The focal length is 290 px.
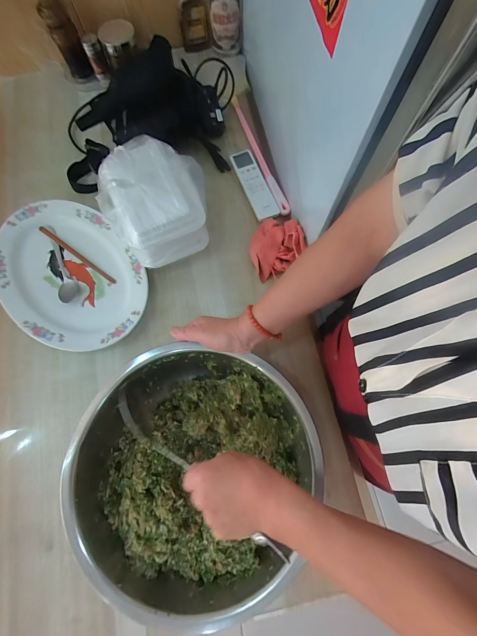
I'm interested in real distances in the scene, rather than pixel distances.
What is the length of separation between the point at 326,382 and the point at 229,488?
266mm

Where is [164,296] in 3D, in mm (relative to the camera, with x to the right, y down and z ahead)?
(-144, -42, 570)

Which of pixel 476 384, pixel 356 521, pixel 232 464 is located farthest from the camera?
pixel 232 464

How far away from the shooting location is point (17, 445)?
509 millimetres

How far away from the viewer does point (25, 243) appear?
23.41 inches

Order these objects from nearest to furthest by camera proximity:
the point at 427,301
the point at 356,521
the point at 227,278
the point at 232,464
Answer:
the point at 427,301
the point at 356,521
the point at 232,464
the point at 227,278

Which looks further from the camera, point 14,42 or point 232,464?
point 14,42

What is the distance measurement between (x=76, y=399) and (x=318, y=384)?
44.2cm

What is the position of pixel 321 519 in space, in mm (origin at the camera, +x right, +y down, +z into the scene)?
(77, 189, 275)

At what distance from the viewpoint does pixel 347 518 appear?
0.901ft

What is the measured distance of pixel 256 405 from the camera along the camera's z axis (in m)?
0.462

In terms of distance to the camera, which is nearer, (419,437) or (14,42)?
(419,437)

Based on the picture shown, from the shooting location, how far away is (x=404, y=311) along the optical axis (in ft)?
0.803

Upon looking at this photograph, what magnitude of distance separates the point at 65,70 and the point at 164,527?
3.235 feet

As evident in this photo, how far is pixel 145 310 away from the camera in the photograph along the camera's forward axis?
539mm

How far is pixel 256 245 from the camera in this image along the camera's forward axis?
0.611 metres

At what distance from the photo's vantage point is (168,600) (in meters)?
0.384

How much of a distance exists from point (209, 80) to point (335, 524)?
2.951 ft

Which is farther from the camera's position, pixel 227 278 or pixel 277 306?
pixel 227 278

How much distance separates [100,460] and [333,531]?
36.2 cm

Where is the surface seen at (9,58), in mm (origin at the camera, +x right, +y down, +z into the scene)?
(-535, -608, 688)

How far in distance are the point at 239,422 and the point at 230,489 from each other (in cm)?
13.9

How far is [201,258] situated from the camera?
0.601 m
